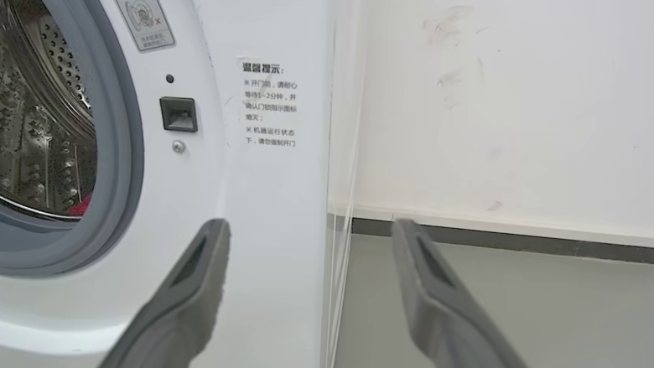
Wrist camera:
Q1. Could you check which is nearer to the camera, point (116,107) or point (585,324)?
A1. point (116,107)

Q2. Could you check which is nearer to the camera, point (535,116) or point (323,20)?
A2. point (323,20)

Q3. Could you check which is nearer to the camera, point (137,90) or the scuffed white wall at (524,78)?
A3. point (137,90)

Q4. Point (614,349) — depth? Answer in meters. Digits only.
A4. 0.701

